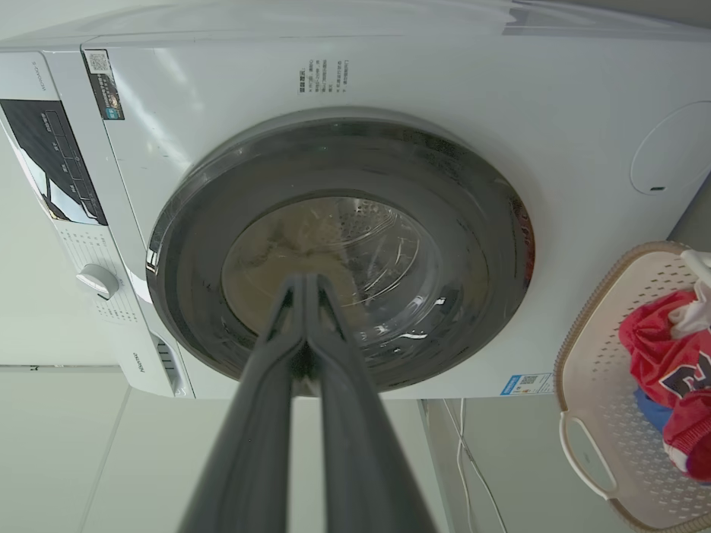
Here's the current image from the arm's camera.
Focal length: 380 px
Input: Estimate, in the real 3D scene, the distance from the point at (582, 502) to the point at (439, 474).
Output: Around 24.8 in.
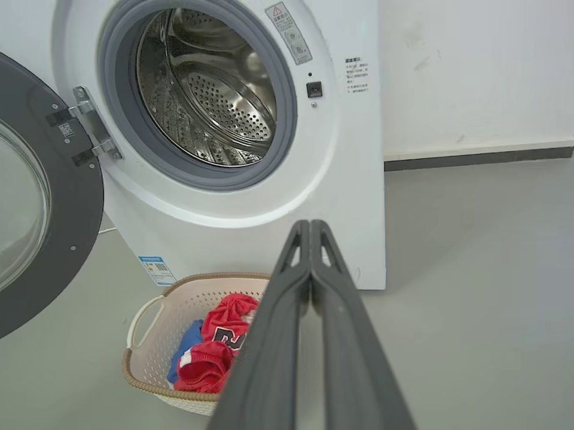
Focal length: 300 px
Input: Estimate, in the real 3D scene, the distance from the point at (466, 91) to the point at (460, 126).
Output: Around 4.6 in.
